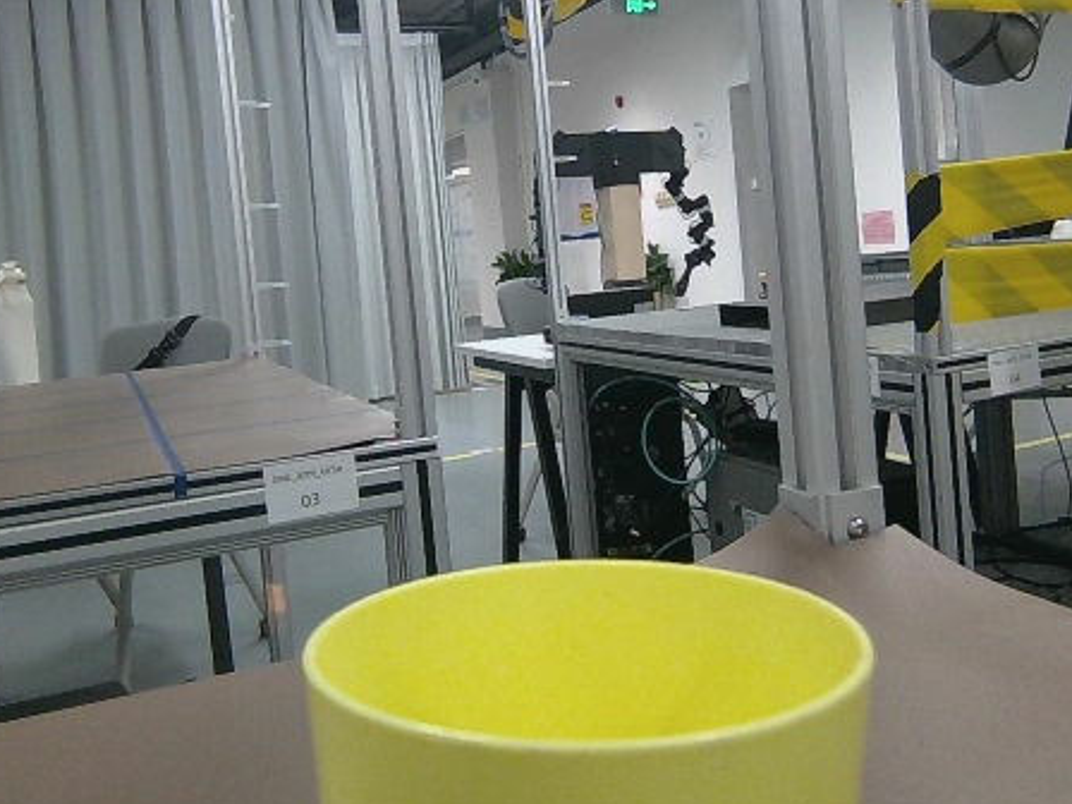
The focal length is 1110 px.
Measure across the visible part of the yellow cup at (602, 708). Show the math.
Physical size ≈ 8.8 cm
Edges: (312, 708), (867, 708)
Size in the image = 867 - 312 = 555 px
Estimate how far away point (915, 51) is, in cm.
131.2
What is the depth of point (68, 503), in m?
0.927
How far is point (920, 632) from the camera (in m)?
0.383
